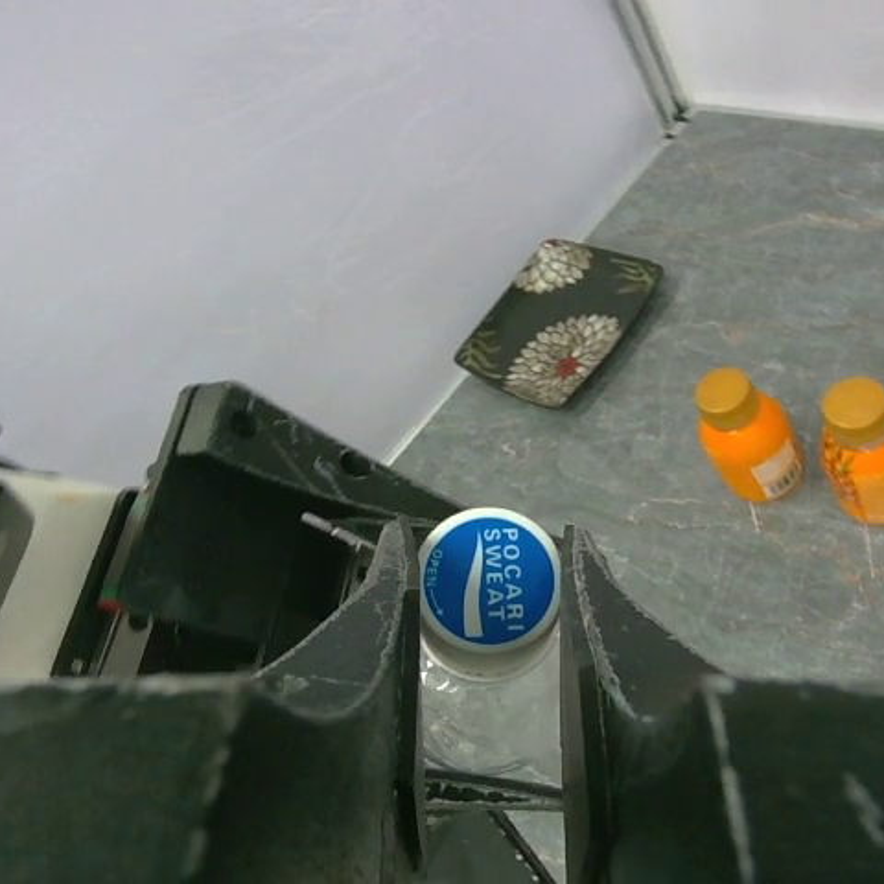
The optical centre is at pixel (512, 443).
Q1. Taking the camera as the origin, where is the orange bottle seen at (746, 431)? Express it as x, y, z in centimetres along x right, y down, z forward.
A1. (16.4, -0.8, 50.3)

